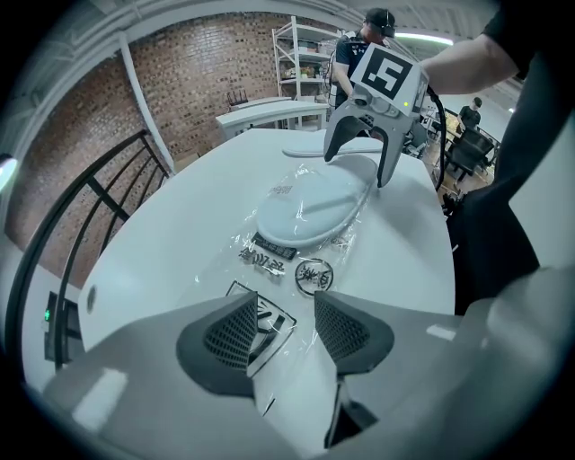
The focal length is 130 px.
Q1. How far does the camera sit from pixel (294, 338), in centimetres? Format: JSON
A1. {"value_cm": 10.1}

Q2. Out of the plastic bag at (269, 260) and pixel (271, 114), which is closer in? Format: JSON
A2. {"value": "plastic bag at (269, 260)"}

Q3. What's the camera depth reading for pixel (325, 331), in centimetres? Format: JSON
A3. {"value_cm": 8.5}

